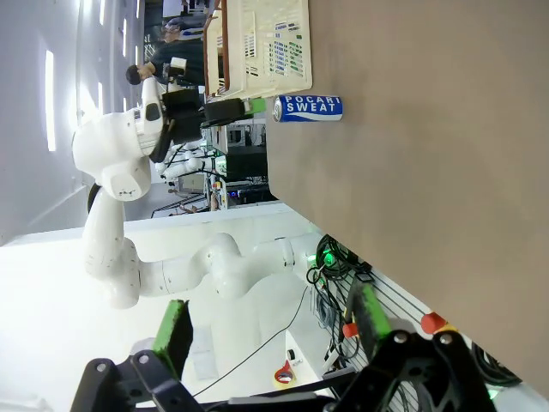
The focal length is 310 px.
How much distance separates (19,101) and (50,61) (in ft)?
2.810

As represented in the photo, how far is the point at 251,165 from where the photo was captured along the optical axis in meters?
3.181

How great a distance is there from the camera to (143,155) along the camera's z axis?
19.07 inches

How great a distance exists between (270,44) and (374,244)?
48.1 cm

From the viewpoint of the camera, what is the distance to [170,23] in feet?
18.396

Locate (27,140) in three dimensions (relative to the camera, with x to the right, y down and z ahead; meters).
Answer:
(-2.143, -0.632, 2.031)

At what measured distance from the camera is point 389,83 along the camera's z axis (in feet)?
1.412

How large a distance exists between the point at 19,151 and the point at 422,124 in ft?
9.140

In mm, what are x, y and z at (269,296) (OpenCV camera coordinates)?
(-19, 621, 2225)

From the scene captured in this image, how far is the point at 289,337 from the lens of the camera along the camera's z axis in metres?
1.200

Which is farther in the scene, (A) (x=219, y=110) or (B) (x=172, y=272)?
(B) (x=172, y=272)

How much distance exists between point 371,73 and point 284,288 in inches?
77.01

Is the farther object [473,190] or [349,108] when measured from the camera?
[349,108]

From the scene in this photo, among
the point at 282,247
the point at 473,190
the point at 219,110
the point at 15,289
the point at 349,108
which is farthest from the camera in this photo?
the point at 15,289

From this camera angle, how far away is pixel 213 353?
2191 mm

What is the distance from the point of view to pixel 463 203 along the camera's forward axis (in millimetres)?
332

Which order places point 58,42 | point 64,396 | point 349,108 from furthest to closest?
point 58,42
point 64,396
point 349,108

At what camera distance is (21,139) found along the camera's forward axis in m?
1.938

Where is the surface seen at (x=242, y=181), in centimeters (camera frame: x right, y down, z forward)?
(-35.3, -36.6, 359.9)

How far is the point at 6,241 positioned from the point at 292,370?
6.905 feet

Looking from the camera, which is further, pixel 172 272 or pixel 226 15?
pixel 172 272

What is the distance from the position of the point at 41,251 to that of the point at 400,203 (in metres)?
2.070

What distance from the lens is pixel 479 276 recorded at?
0.315 meters
